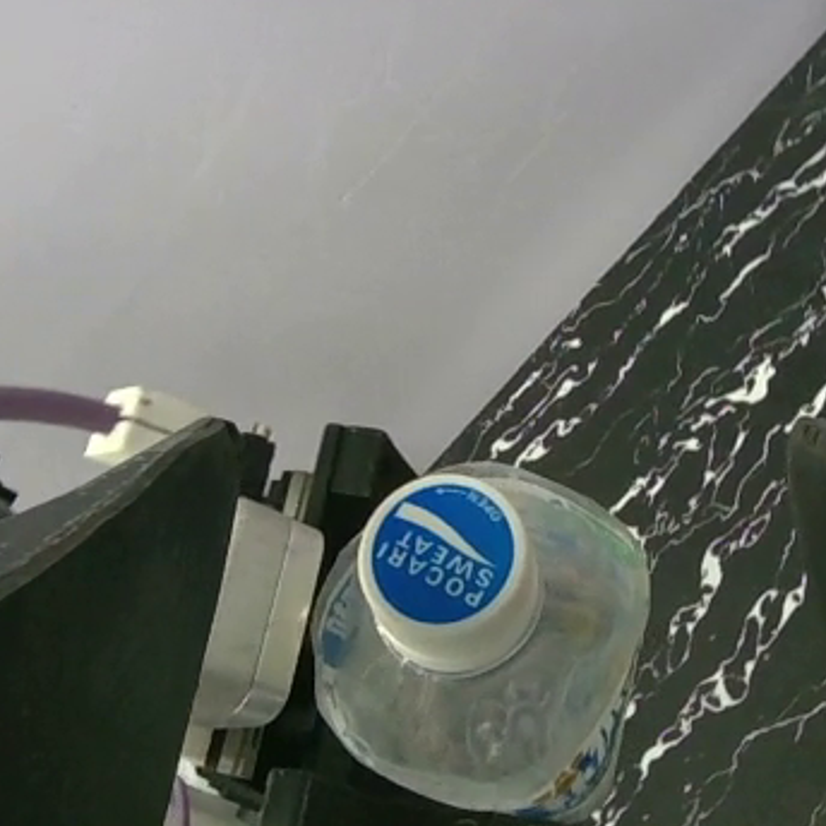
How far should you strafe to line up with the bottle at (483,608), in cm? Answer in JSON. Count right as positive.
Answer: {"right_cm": -0.6}
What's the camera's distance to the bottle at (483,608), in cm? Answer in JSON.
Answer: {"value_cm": 15.3}
